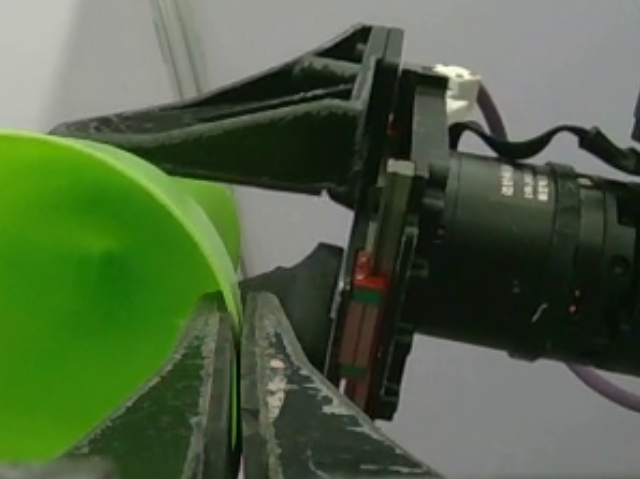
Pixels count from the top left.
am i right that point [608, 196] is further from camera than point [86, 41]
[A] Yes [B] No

[B]

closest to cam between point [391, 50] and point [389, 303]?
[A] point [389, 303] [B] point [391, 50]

[A]

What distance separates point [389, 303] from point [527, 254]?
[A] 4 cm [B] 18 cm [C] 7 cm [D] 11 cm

[A]

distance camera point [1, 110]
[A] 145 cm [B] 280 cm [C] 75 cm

[C]

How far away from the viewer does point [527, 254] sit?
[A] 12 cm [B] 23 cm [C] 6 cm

[B]

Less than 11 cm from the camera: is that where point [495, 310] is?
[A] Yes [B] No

[B]

